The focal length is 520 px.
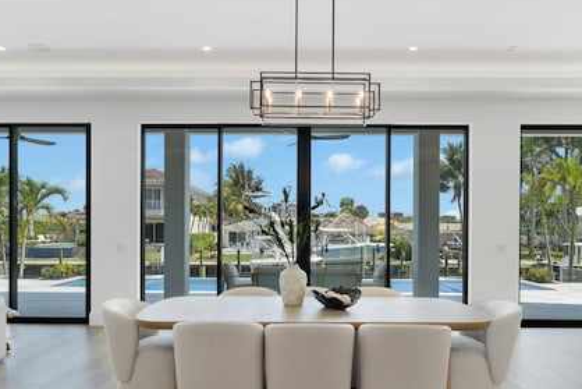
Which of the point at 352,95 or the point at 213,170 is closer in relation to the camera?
the point at 352,95

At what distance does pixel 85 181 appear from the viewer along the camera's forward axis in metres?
6.48

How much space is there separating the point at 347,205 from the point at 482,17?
2710mm

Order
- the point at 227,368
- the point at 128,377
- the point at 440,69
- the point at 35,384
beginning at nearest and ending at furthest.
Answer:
1. the point at 227,368
2. the point at 128,377
3. the point at 35,384
4. the point at 440,69

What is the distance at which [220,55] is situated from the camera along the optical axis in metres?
5.51

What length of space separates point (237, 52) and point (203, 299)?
270 cm

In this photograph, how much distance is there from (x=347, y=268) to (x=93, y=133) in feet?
11.6

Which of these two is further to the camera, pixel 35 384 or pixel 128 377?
pixel 35 384

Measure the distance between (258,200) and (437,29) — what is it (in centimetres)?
287

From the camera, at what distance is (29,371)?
13.9 ft

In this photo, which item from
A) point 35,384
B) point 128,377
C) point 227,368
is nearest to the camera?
point 227,368

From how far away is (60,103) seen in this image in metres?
6.42

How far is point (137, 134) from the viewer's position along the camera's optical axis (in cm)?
641

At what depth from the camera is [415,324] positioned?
2998 mm

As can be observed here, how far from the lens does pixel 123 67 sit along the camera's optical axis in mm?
5933

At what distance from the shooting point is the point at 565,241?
20.7ft

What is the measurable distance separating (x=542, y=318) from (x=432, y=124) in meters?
2.77

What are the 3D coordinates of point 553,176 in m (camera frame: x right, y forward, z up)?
(3.26, 6.42, 0.22)

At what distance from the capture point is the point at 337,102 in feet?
14.9

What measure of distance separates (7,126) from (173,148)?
2055mm

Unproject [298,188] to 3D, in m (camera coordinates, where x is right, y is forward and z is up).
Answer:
(0.09, 6.42, 0.06)

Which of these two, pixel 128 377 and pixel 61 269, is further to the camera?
pixel 61 269

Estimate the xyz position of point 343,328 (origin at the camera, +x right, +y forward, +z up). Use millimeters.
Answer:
(276, 2681, -708)
